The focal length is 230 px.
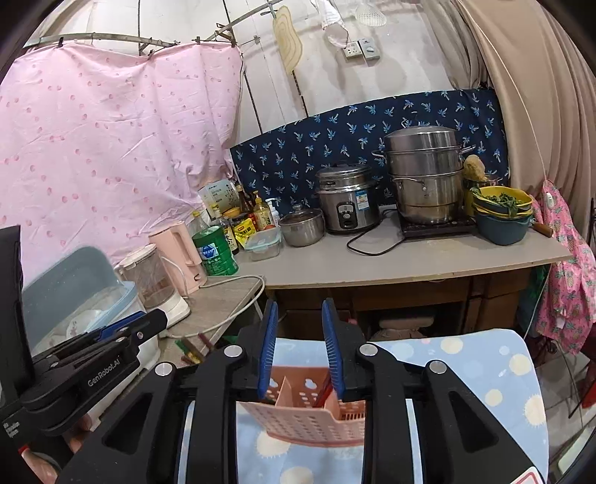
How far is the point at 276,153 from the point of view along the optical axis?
113.6 cm

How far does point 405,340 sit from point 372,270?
0.843 feet

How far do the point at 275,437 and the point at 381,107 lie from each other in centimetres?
118.7

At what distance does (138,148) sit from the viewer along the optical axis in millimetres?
666

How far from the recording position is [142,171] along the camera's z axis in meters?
0.688

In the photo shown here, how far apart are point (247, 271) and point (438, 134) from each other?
32.31 inches

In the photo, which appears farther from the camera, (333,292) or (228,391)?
(333,292)

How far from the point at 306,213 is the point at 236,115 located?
0.782 m

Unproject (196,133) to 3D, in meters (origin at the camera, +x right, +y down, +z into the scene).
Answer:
(-0.500, -0.567, 0.933)

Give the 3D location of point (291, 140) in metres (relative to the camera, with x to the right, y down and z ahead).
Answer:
(-0.041, -0.553, 1.072)

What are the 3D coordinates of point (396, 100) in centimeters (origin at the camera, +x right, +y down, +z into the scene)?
(43.5, -67.7, 81.4)

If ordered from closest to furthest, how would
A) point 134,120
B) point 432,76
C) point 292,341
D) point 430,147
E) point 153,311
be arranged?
1. point 153,311
2. point 292,341
3. point 430,147
4. point 134,120
5. point 432,76

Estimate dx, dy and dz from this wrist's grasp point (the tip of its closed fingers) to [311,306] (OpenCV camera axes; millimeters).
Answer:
(44, 176, 724)

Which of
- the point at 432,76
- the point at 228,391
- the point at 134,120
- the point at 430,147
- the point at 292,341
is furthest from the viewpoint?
the point at 432,76

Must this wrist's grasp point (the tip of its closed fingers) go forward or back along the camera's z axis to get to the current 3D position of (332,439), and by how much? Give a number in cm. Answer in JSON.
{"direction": "forward", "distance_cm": 11.9}

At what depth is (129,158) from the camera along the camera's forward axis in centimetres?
62.6

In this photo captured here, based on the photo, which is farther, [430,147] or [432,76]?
[432,76]

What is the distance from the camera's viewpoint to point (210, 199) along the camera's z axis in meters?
1.088

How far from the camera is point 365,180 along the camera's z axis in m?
0.847

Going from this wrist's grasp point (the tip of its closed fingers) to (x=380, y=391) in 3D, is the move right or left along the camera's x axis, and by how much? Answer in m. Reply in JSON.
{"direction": "right", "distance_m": 0.023}

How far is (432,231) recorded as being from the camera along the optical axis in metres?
0.689

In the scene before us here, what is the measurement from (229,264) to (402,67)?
125.2 cm

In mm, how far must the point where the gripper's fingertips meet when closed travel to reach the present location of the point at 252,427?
352

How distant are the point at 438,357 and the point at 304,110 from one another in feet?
4.008

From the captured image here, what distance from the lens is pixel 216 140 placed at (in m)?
1.034

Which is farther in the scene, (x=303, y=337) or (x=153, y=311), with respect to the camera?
(x=303, y=337)

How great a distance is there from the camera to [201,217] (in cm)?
104.0
